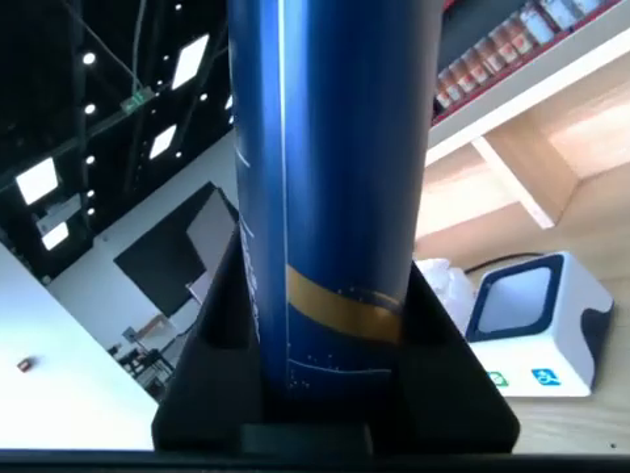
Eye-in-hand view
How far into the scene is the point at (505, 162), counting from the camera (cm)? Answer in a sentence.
The point at (505, 162) lies at roughly 55.8 cm from the camera.
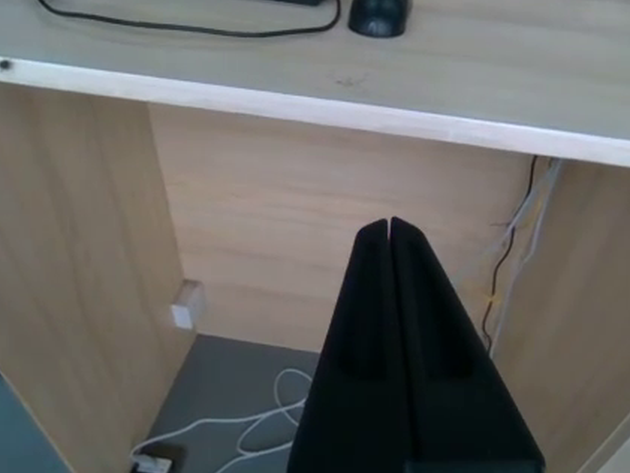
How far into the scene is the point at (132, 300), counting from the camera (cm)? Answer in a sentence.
The point at (132, 300) lies at roughly 99.9 cm from the camera.
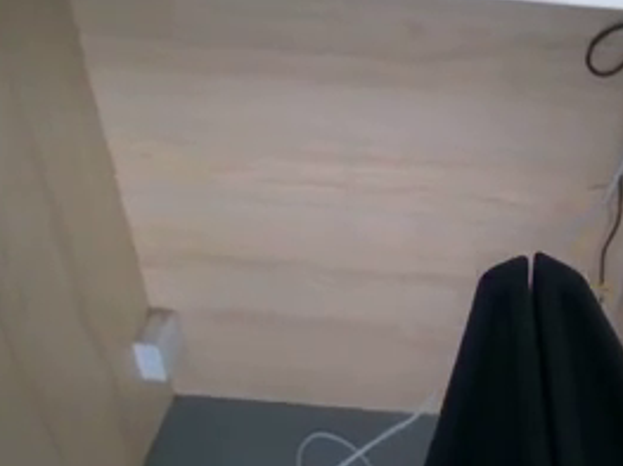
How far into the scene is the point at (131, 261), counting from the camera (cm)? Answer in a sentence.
The point at (131, 261) lies at roughly 127.8 cm from the camera.
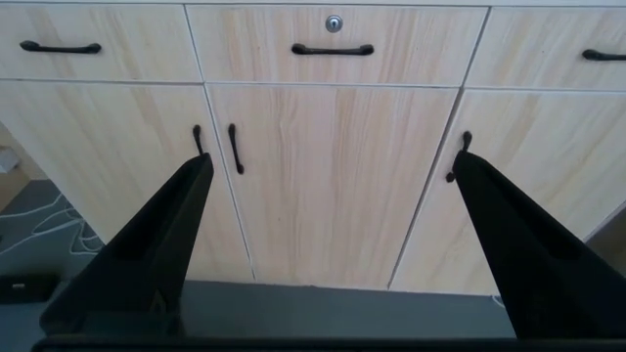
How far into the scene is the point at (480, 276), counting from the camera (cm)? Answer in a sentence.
The point at (480, 276) lies at roughly 100.3 cm from the camera.
